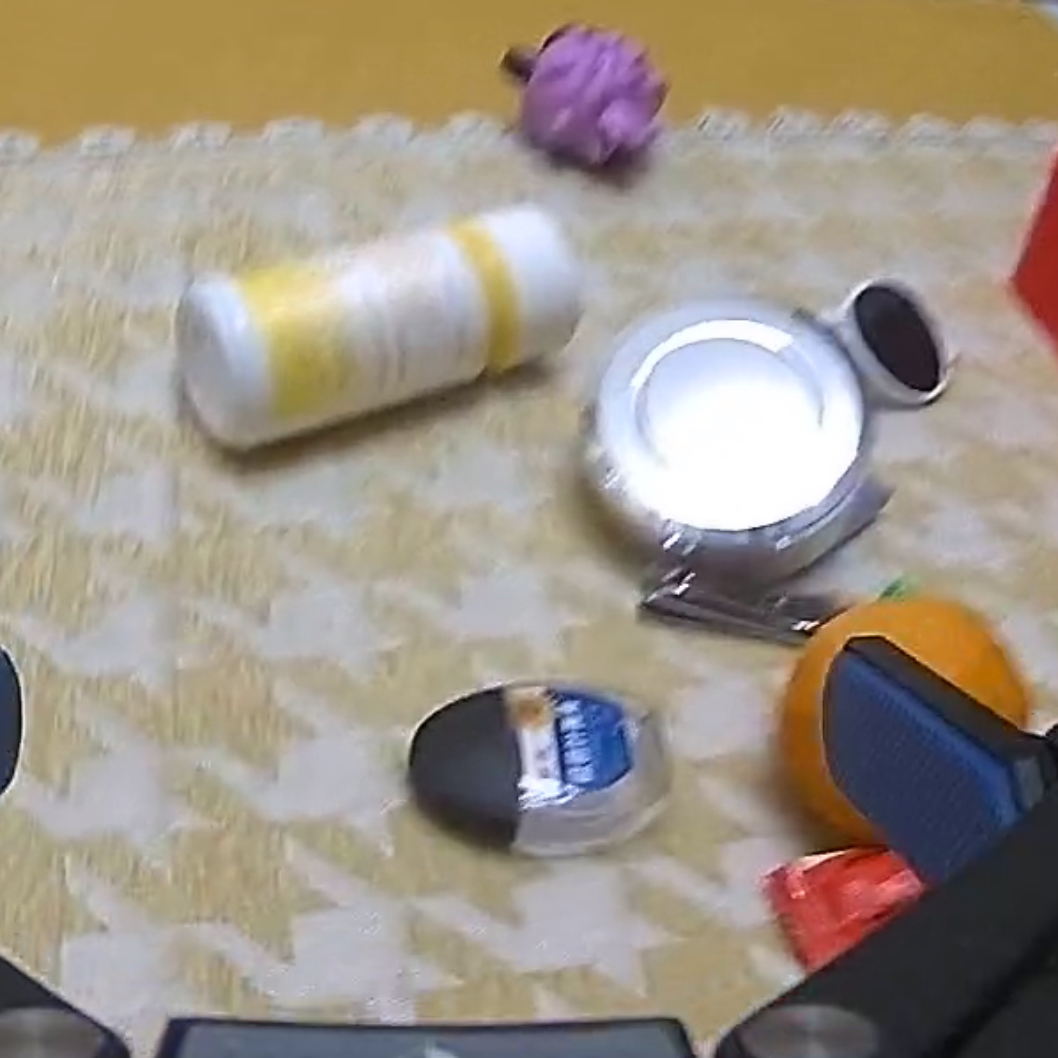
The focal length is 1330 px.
1. To nest the white-and-yellow bottle at (374,324) onto the purple toy, which horizontal direction must the white-and-yellow bottle at (374,324) move as the camera sees it: left or right?
right
2. To back away from the round silver tin at (719,425), should the gripper move toward the left or right side of the image?
left
3. If the round silver tin at (719,425) were shoved to the left across the picture, would it head toward the edge or the middle?
the middle
4. Which object has less sideways clearance from the picture's right border, the white-and-yellow bottle at (374,324) or the purple toy?
the purple toy
